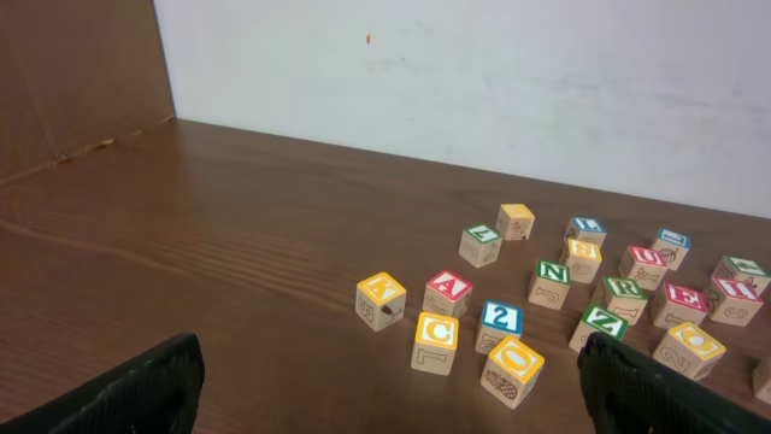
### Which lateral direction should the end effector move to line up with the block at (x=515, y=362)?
Right

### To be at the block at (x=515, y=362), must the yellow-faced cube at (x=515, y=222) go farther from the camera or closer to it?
Closer

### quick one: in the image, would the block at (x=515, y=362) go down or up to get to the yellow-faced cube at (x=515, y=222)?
Up

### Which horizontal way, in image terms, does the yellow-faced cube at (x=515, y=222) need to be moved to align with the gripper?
Left

